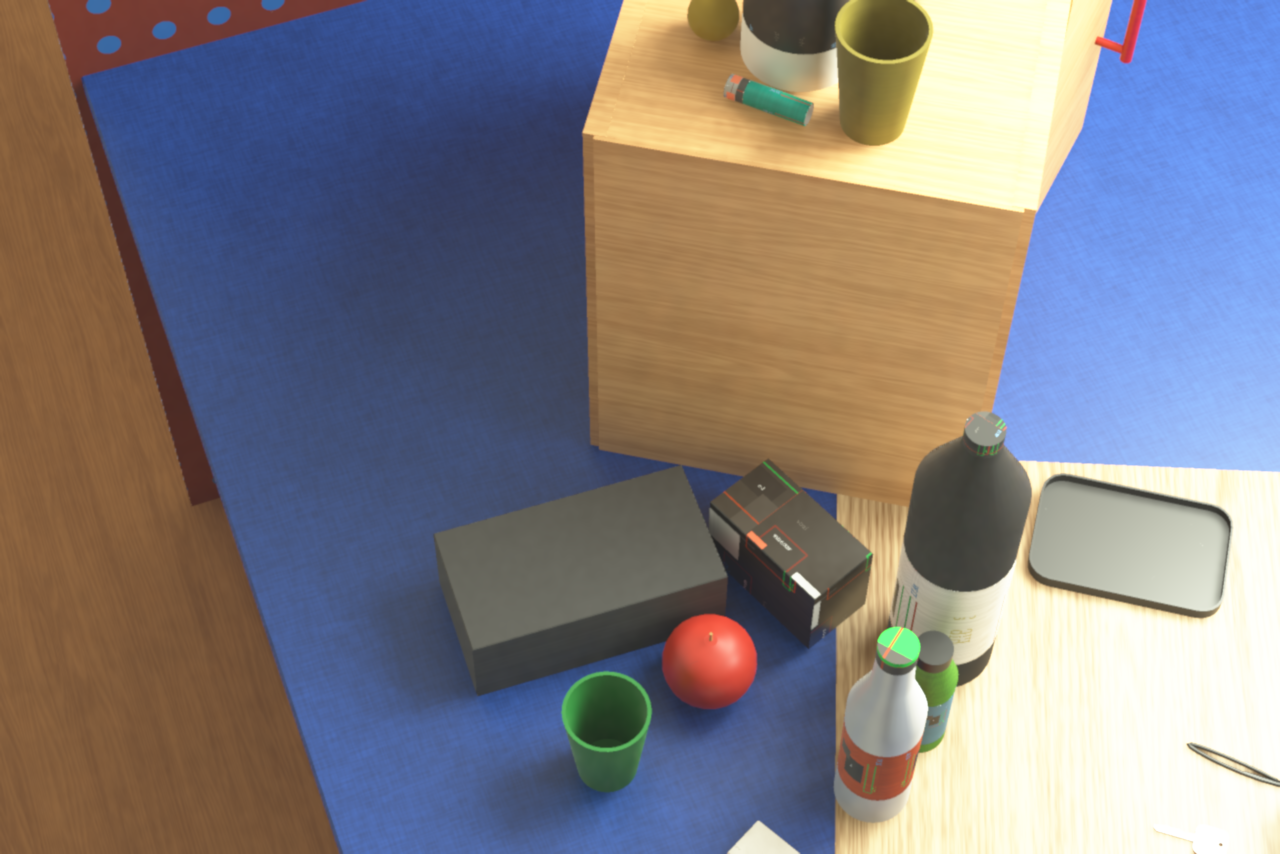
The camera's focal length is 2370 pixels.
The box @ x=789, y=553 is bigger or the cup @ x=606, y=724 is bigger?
box
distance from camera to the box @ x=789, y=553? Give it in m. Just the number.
1.91
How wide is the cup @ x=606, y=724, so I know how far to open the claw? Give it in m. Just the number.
0.06
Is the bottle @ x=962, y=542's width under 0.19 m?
Yes.
